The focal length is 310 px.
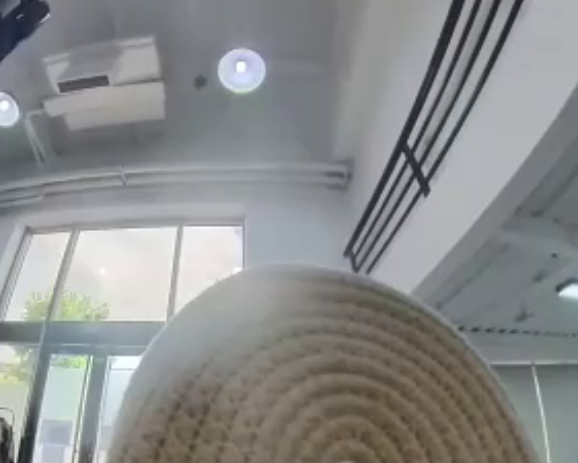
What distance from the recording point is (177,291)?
366.7cm

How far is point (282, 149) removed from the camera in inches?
197.02

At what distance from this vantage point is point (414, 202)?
2.658m

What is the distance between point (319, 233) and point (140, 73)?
295.6 cm

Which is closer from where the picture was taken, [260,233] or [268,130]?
[260,233]

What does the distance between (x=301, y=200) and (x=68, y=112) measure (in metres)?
3.329

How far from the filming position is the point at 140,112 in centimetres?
381.3

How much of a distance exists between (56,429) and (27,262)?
8.712ft

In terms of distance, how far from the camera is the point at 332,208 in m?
4.526

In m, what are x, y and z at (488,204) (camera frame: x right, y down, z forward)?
(1.049, -0.192, 1.636)

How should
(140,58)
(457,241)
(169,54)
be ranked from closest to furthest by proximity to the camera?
(457,241) < (140,58) < (169,54)

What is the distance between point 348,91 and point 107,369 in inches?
167.97

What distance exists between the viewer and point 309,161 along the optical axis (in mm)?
4456

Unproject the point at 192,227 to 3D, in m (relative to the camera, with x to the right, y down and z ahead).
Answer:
(-1.358, -0.100, 4.388)

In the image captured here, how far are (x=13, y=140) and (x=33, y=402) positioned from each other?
424.5 centimetres

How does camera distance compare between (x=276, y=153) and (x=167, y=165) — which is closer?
(x=167, y=165)

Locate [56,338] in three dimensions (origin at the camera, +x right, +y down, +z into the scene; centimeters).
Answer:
(-280.3, 113.6, 291.7)

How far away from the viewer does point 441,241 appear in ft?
6.604

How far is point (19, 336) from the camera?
2824 millimetres

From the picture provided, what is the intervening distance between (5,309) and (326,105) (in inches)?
213.07

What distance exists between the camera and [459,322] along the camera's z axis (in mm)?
3378

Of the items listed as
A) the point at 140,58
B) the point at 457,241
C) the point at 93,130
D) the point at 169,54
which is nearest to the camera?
the point at 457,241

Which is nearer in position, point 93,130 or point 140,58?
point 140,58
